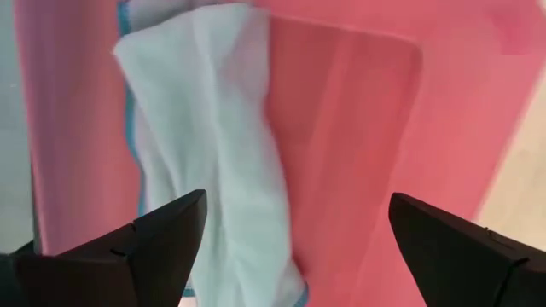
Query: From the camera's point of view, which is nearer: the surface at column 341, row 165 or the surface at column 188, row 121?
Result: surface at column 188, row 121
Query: How far away from the viewer does the surface at column 368, row 107 sit, in centimeters? Number only.
Result: 16.8
Query: Find the depth of the surface at column 504, row 233. Use centimeters. Number only.
Result: 18.4
Query: Which lies at a shorter distance from the camera: the surface at column 235, row 49 or the surface at column 365, row 201?
Result: surface at column 235, row 49
Query: What is the Euclidean distance between the surface at column 365, row 201 and the surface at column 188, row 121, in centimeters? Number only.
Result: 12.5
Query: What's the distance to the surface at column 525, row 146 from the camera position, in centimeters? Number only.
Result: 16.7
